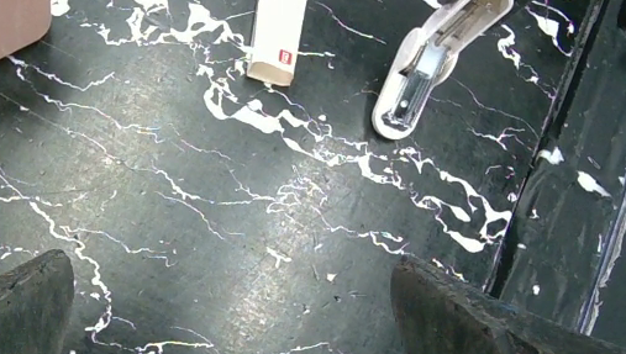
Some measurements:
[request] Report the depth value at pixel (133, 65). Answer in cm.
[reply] About 30.3cm.
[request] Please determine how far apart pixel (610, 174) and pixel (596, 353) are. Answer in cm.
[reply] Looks like 37.3cm.
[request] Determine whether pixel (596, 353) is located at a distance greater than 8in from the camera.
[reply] No.
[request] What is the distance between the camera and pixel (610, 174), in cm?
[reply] Somewhere near 41.7cm.
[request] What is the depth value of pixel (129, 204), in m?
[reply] That's 0.287m.
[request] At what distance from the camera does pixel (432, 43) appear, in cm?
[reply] The camera is 32.8cm from pixel (432, 43).
